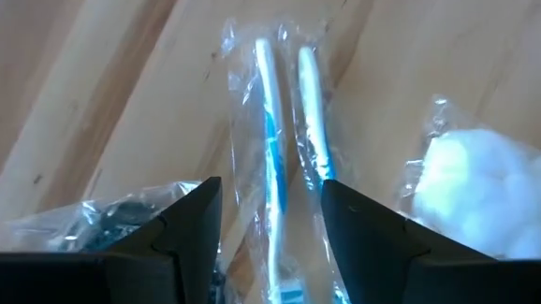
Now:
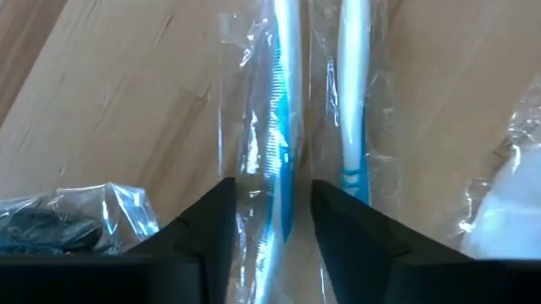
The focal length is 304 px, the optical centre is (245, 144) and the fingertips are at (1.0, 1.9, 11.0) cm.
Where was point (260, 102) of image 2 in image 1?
[258, 125]
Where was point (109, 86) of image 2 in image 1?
[171, 119]
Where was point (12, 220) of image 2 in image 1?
[116, 210]
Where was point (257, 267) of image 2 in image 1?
[268, 230]
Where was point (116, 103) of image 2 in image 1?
[176, 130]
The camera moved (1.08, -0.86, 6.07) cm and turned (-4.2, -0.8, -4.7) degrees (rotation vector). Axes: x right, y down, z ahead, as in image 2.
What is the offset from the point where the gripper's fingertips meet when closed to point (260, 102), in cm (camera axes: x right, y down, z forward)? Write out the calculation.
In image 1: (258, 125)
Lens distortion: small
Without the rotation = (258, 125) rotated by (4.2, 0.8, 4.7) degrees = (265, 104)
Parallax in x = 265 - 260 = 5 px, too small to triangulate
Depth by eye: about 10.2 cm
Right of the camera = (x - centre x) * depth / focal length = (260 - 245) * 10.2 / 304 = 0.5 cm
Down from the camera = (y - centre y) * depth / focal length = (102 - 144) * 10.2 / 304 = -1.4 cm
From the fingertips = (right, down, depth) - fingertips = (0.5, -1.4, 10.2) - (1.0, 1.9, 11.0) = (-0.5, -3.3, -0.8) cm
If I closed now, would that point be between the fingertips? no
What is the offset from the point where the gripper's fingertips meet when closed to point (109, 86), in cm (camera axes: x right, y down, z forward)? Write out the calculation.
In image 1: (171, 119)
Lens distortion: small
Without the rotation = (171, 119) rotated by (4.2, 0.8, 4.7) degrees = (178, 91)
Parallax in x = 178 - 109 = 69 px
Pixels from centre = 178 - 245 = -67 px
Depth = (focal length * move right - pixels from centre * move ahead) / parallax = (304 * 1.08 - (-67) * 6.07) / 69 = (328.32 - (-406.69)) / 69 = 735.01 / 69 = 10.7 cm
Right of the camera = (x - centre x) * depth / focal length = (109 - 245) * 10.7 / 304 = -4.8 cm
Down from the camera = (y - centre y) * depth / focal length = (86 - 144) * 10.7 / 304 = -2.0 cm
From the fingertips = (right, down, depth) - fingertips = (-4.8, -2.0, 10.7) - (1.0, 1.9, 11.0) = (-5.8, -3.9, -0.3) cm
If I closed now, would that point be between the fingertips? no
